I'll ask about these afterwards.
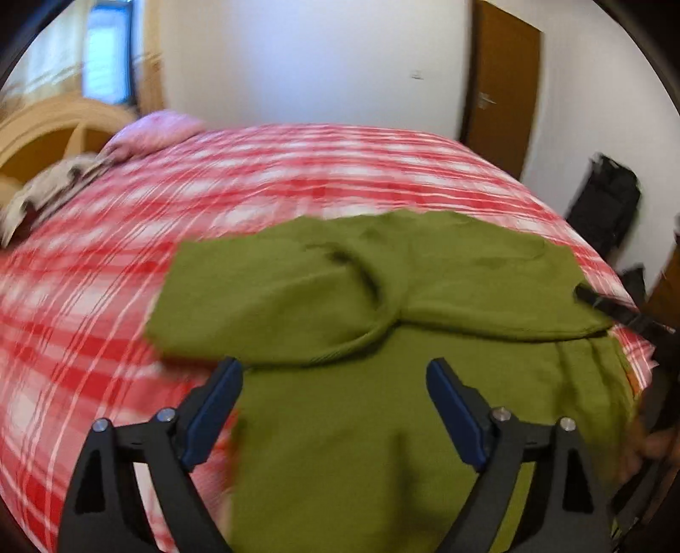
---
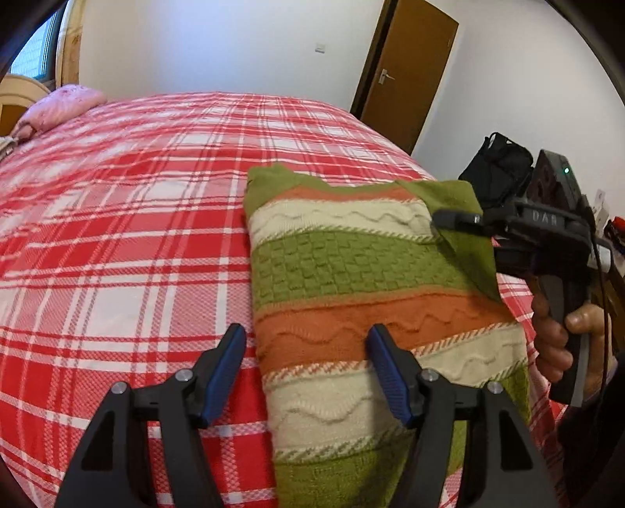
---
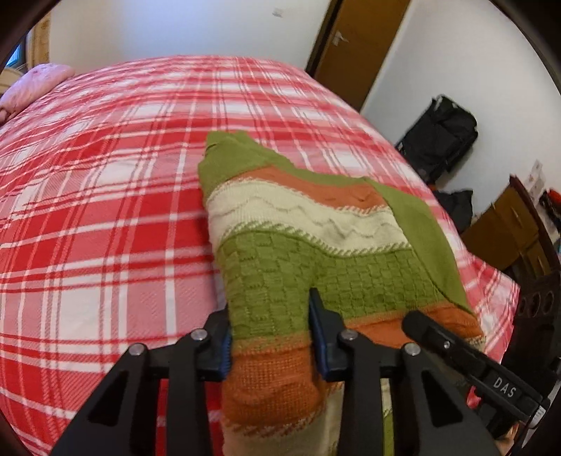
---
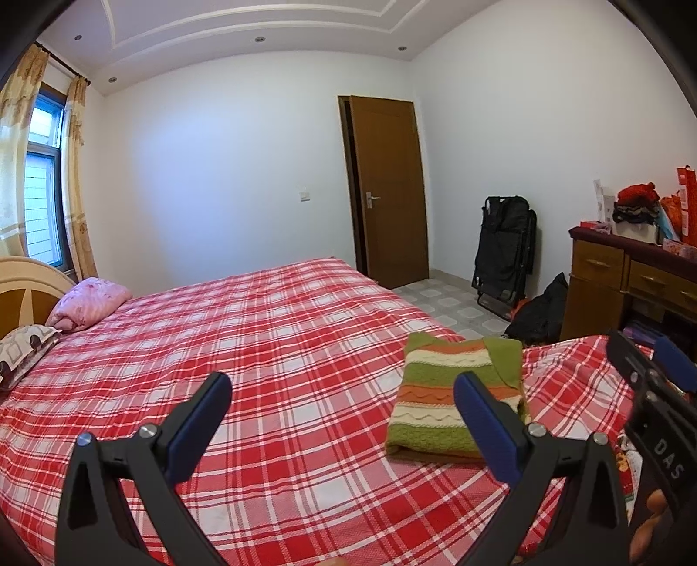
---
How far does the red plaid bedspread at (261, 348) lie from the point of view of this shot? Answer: 646mm
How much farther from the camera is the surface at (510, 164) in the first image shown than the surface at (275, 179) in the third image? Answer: 1773mm
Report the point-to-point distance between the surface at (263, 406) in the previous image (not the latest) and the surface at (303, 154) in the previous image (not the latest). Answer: 293mm
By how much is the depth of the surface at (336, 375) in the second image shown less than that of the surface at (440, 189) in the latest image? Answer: 2409mm
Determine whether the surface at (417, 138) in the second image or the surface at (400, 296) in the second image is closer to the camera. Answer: The surface at (400, 296) in the second image
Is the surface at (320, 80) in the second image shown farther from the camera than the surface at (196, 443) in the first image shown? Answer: Yes
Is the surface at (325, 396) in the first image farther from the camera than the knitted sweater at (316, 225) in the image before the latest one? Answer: Yes
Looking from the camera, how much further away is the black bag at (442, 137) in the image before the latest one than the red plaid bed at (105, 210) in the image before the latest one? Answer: 1020mm
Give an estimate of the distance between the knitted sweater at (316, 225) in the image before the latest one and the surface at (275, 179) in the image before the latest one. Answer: 39mm
